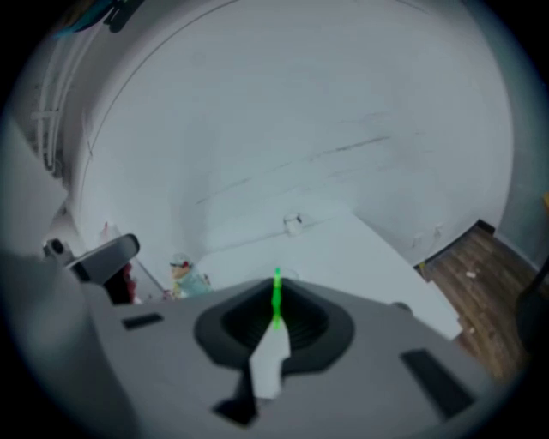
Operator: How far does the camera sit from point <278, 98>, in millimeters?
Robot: About 409 mm.
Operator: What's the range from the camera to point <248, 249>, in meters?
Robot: About 0.634 m.
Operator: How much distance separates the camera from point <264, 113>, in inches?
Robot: About 17.3 in.
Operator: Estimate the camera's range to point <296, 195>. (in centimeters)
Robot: About 57.1 cm.
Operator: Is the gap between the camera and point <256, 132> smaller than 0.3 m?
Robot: No.
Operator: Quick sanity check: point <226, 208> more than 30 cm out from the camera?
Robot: Yes.
